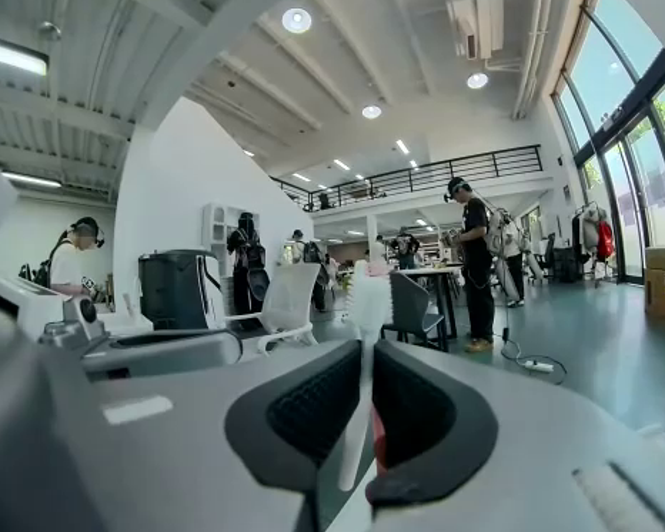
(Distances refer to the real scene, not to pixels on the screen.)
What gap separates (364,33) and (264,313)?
5.686m

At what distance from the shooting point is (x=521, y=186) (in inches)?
143.67

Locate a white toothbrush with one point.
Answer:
(353, 444)

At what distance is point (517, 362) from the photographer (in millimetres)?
1164

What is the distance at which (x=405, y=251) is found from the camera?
4647 mm

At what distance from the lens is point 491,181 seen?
4.021m

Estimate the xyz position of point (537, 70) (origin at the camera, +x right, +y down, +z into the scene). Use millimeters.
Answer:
(3977, -3824, 1952)

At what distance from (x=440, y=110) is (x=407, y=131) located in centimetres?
117.7

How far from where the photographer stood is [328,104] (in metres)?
5.638

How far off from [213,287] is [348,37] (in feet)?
17.641

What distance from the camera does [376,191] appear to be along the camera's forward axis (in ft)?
20.857

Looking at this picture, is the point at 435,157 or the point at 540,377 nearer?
the point at 540,377

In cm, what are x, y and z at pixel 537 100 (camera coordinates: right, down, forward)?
(460.0, -369.6, 260.7)

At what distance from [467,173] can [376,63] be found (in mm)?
3769

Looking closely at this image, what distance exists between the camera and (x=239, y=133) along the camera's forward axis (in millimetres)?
6478

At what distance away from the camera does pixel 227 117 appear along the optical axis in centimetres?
563.0

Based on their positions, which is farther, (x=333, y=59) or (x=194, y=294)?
(x=333, y=59)

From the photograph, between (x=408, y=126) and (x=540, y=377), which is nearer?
(x=540, y=377)
